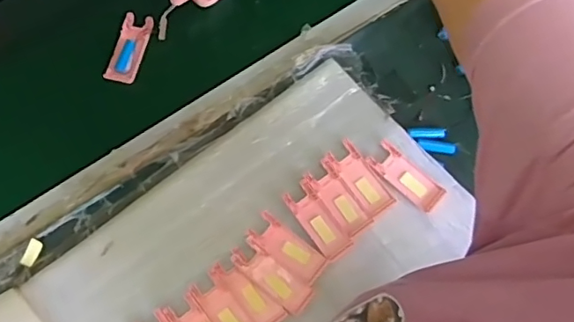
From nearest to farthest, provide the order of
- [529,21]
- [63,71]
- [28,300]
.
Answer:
[529,21]
[28,300]
[63,71]

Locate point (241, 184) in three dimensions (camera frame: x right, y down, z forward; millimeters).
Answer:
(-58, 30, 687)

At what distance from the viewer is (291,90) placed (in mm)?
727

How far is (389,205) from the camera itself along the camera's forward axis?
26.90 inches

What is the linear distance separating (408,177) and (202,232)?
0.889ft

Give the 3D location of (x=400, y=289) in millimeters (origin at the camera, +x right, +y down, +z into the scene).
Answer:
(79, 89, 372)

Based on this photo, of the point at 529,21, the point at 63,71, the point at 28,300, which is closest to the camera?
the point at 529,21

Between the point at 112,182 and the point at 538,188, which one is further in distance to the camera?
the point at 112,182

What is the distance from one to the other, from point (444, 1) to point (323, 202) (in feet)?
1.32

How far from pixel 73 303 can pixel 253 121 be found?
0.32 meters

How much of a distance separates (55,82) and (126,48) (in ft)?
0.35

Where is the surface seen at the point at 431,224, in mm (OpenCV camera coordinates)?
(183, 81, 677)

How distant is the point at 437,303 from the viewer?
31.8cm

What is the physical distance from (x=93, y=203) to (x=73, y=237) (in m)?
0.05

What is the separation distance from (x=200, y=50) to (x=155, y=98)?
0.317 ft

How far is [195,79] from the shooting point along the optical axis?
0.79 metres

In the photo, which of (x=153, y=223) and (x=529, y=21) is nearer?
(x=529, y=21)

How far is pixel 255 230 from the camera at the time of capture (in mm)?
676

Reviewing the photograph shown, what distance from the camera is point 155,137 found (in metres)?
0.70

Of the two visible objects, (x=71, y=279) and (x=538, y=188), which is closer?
(x=538, y=188)

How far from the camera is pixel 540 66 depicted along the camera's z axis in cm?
25.8

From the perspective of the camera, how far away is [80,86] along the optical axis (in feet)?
2.41

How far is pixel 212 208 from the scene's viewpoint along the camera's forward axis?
2.239 feet
